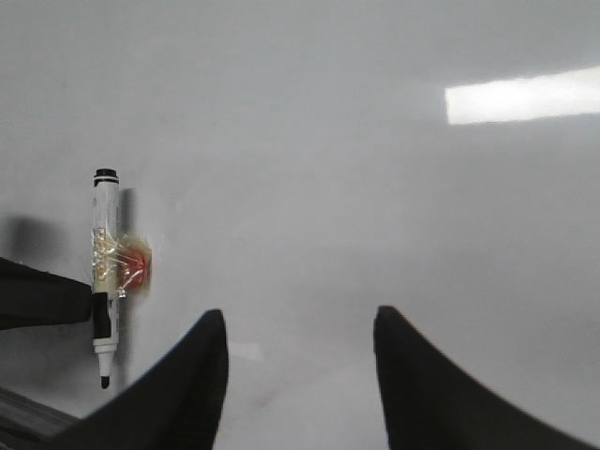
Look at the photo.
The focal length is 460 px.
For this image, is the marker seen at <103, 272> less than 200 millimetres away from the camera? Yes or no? No
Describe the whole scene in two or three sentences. A white marker with black ends lies on a smooth, pale grey surface at the left, next to a small red item that seems to be in clear wrapping. Two blurry dark gripper fingers reach in from the bottom, and another dark shape comes in from the left edge near the marker. The rest of the surface is mostly empty, with a bright patch of reflected light at the upper right.
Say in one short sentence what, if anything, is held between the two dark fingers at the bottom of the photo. Nothing is held between the two fingers.
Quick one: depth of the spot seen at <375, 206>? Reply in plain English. 256 millimetres, roughly.
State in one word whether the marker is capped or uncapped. Uncapped
